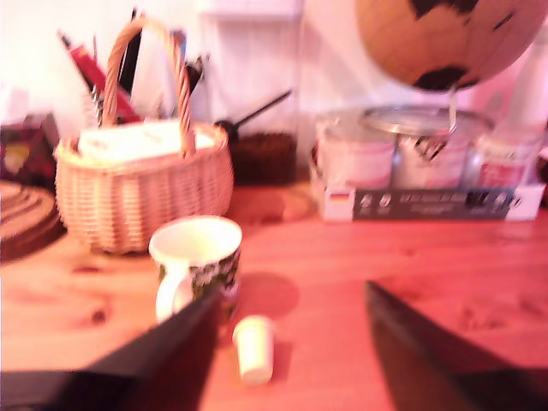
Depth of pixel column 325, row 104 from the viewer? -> 71.3 centimeters
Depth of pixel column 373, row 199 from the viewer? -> 54.0 centimeters
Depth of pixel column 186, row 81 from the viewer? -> 42.6 centimeters
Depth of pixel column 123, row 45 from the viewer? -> 49.0 centimeters
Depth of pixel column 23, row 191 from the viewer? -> 56.0 centimeters
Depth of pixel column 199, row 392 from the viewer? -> 10.6 centimeters
